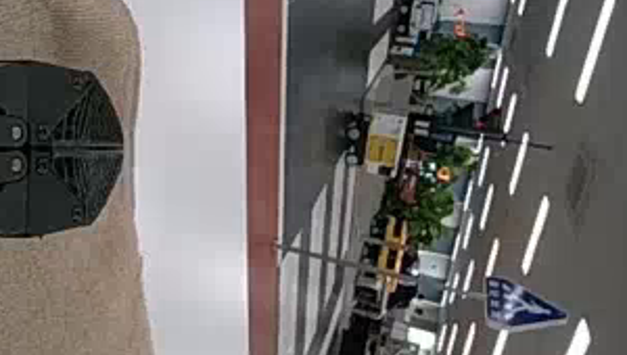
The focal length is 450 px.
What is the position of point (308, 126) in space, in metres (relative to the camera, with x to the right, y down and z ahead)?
(-0.056, -0.469, 4.122)

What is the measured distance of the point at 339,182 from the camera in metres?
5.97

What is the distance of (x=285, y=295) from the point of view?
4.34m

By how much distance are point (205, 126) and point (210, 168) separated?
0.158 ft

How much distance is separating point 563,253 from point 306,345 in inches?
127.83

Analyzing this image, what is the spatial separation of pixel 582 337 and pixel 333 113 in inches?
127.54

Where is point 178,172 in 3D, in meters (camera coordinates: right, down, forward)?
(-0.121, -0.005, 0.397)

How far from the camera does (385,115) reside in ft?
19.09

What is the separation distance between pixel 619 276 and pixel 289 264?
110.85 inches

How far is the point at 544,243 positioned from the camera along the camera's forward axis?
6.45m

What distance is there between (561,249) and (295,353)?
341.3 centimetres

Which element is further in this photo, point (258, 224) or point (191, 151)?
point (258, 224)

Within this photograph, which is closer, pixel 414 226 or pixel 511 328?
pixel 511 328

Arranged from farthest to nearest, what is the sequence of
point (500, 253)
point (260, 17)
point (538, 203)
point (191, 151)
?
point (500, 253) > point (538, 203) > point (260, 17) > point (191, 151)

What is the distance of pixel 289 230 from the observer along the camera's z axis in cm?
409.0

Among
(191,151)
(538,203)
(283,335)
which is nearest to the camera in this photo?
(191,151)

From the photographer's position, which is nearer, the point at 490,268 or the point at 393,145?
the point at 393,145

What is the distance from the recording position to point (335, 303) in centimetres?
735.7

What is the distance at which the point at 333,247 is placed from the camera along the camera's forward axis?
6297 millimetres

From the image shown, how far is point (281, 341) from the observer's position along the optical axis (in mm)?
4477

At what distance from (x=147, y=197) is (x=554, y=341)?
238.73 inches

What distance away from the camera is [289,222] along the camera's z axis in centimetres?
404.0

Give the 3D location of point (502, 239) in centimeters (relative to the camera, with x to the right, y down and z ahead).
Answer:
(371.0, 120.4, 937.9)
